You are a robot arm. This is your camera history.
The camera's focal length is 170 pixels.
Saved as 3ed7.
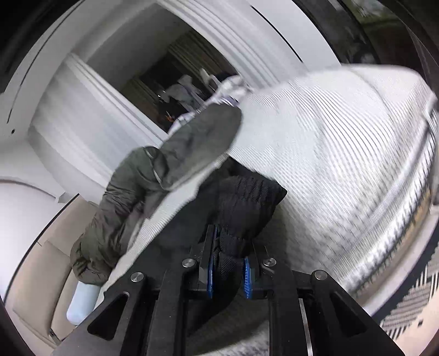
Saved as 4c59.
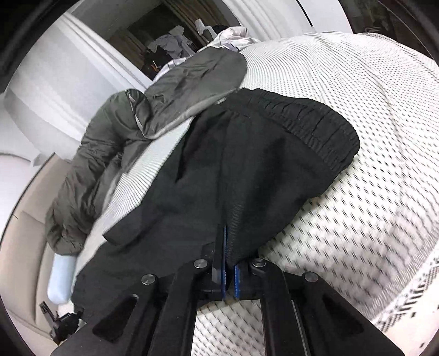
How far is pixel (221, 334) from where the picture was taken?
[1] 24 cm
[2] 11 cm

[2] 11 cm

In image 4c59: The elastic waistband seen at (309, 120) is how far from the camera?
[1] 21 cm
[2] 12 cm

[2] 12 cm

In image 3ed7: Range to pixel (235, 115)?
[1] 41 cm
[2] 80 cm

[2] 80 cm

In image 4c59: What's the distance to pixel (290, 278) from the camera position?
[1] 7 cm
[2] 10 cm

[1] 7 cm

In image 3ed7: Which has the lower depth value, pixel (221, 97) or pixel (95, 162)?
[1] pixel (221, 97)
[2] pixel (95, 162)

[1] pixel (221, 97)

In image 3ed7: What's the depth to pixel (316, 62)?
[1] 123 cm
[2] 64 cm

[1] 123 cm

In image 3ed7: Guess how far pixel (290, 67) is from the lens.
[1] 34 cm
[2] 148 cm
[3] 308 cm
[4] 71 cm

[2] 148 cm

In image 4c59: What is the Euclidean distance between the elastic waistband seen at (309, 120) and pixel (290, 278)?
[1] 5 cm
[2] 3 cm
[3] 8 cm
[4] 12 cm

[4] 12 cm

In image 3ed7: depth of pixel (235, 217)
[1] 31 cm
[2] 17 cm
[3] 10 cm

[3] 10 cm

